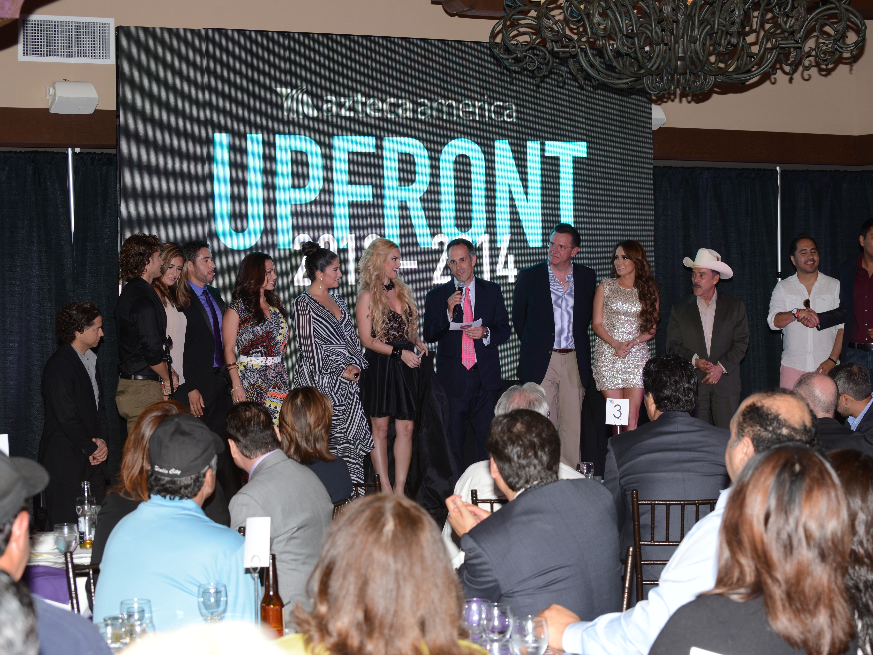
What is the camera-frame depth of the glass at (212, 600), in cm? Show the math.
Opposite edges: (212, 582), (212, 622)
Physical size parallel to the image plane ≈ 10.7 cm
Size in the image = 622 - 582 = 40 px
Focal length ≈ 1900 px
Depth = focal length · physical size / size in the image = 1900 · 10.7 / 40 = 508.2 cm
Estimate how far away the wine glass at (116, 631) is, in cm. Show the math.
Opposite edges: (105, 617), (124, 646)
Physical size parallel to the image plane ≈ 8.9 cm
Size in the image = √((124 - 105)² + (646 - 617)²) = 35 px
Depth = focal length · physical size / size in the image = 1900 · 8.9 / 35 = 483.1 cm
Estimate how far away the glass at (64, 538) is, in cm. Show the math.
Opposite edges: (63, 523), (63, 553)
Physical size parallel to the image plane ≈ 10.0 cm
Size in the image = 553 - 523 = 30 px
Depth = focal length · physical size / size in the image = 1900 · 10.0 / 30 = 633.3 cm
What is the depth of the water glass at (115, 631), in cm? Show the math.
Opposite edges: (105, 617), (124, 646)
Physical size parallel to the image plane ≈ 8.9 cm
Size in the image = √((124 - 105)² + (646 - 617)²) = 35 px
Depth = focal length · physical size / size in the image = 1900 · 8.9 / 35 = 483.1 cm
